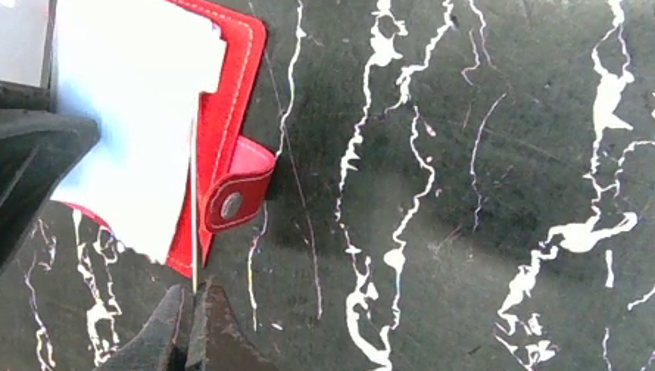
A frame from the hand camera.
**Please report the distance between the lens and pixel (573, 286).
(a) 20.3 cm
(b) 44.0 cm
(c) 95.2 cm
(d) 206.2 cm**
a

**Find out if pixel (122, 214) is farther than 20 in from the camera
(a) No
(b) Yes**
a

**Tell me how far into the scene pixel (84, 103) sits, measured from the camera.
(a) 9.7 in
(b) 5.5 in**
a

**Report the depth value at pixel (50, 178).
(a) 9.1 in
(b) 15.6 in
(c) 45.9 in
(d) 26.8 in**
a

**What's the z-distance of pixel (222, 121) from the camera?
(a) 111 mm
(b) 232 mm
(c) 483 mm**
b

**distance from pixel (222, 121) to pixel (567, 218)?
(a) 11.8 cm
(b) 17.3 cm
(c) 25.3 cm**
a

